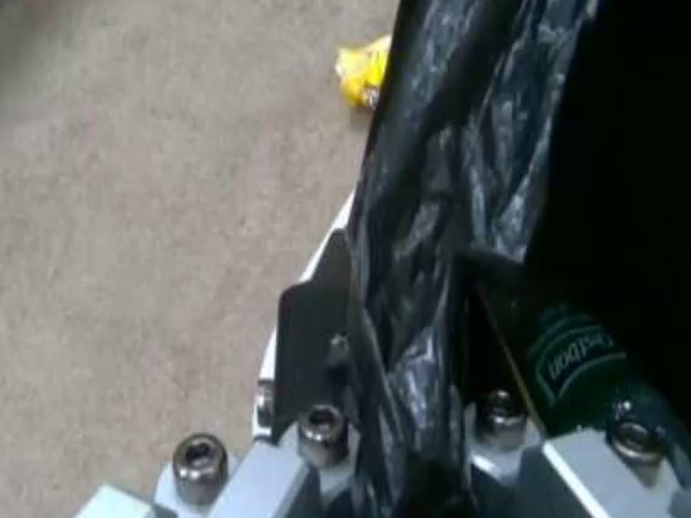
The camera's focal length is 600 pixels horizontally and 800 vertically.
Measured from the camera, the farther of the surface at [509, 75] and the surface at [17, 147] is the surface at [17, 147].
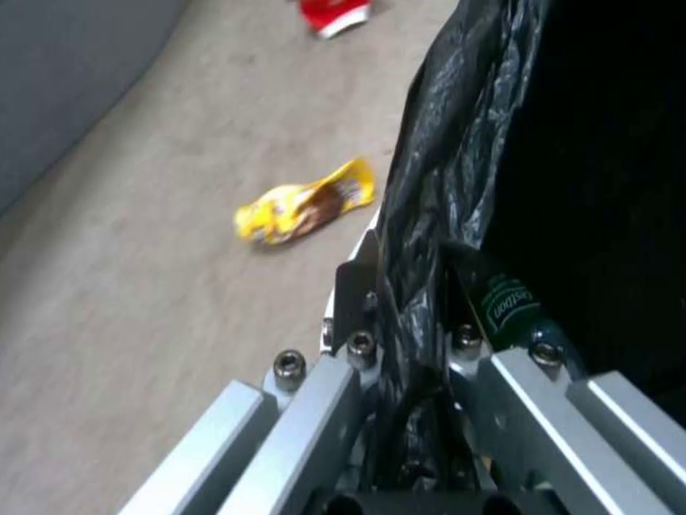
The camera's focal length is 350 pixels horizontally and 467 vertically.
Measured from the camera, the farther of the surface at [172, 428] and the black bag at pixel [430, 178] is the surface at [172, 428].
